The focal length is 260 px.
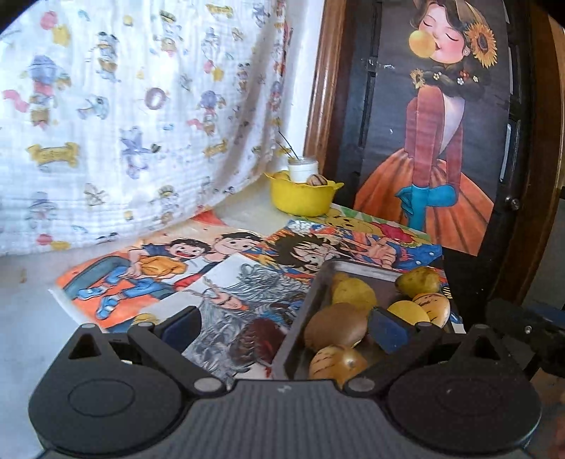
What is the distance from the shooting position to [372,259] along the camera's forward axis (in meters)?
0.51

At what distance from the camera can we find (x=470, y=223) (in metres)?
0.88

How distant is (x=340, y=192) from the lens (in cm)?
103.5

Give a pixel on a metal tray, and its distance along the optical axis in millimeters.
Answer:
[306, 307], 303 millimeters

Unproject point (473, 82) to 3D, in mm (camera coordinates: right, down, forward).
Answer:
(748, -647, 684)

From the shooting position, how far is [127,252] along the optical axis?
0.37 m

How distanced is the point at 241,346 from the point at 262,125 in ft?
1.78

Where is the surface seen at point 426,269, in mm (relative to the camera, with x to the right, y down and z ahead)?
(211, 37, 351)

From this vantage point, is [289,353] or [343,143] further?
[343,143]

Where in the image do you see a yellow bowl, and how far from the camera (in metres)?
(302, 197), 0.651 metres

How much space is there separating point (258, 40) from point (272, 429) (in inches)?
24.77

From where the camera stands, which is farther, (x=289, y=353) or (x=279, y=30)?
(x=279, y=30)

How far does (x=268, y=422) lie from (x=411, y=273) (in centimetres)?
37.0

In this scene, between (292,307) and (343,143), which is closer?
(292,307)

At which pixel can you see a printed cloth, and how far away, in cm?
(123,123), 26.9 cm

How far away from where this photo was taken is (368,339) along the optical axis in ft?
0.90

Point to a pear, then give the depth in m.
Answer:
(418, 280), 0.348 m

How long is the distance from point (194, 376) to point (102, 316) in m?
0.24

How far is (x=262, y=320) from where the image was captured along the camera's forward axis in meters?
0.28

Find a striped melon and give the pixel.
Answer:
[432, 305]

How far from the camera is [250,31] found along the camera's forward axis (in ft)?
1.34

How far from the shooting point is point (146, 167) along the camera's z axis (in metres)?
0.33

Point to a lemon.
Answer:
(405, 312)
